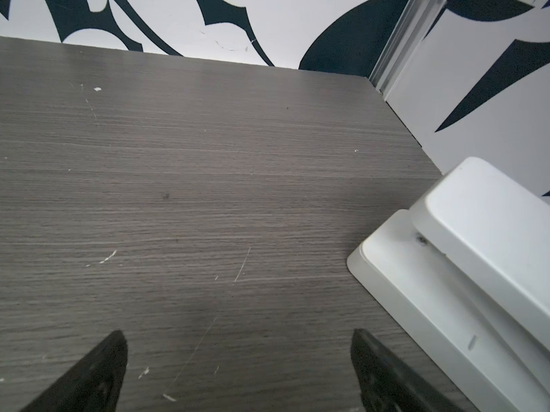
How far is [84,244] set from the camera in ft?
0.468

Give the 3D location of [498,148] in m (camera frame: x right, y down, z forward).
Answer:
(0.269, -0.065, 0.328)

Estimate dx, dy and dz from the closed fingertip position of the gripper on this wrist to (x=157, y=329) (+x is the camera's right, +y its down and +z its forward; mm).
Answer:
(-55, 17, 35)

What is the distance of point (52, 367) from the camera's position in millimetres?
103

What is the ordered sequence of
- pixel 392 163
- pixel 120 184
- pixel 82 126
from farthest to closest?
pixel 392 163 > pixel 82 126 > pixel 120 184

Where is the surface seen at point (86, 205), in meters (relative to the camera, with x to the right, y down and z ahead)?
(-0.146, 0.000, 0.159)

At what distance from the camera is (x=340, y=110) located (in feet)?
1.121

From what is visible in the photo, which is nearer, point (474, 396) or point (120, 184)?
point (474, 396)

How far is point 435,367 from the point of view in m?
0.160

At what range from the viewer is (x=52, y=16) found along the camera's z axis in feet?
0.958

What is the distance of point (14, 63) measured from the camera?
24.2 centimetres

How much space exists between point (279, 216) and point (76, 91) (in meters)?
0.268

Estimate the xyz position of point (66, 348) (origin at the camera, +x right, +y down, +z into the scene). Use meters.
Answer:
(-0.113, 0.073, 0.109)

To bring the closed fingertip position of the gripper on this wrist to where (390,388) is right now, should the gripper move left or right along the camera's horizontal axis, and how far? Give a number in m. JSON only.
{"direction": "right", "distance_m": 0.051}

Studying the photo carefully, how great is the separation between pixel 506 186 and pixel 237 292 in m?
0.166

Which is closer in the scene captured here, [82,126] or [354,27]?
[82,126]

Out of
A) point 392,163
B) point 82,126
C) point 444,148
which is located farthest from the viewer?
point 444,148

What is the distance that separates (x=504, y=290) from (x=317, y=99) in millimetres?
293

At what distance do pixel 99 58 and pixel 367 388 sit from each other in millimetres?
425

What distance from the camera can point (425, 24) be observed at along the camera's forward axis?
396 mm

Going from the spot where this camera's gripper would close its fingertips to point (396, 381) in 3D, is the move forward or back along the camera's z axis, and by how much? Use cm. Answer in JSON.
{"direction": "back", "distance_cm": 1.8}

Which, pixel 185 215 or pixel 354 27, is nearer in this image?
pixel 185 215

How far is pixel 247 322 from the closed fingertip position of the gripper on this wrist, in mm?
54

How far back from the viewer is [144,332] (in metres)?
0.124

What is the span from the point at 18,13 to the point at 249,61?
33.8 cm

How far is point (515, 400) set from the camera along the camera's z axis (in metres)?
0.139

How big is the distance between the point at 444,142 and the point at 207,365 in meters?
0.406
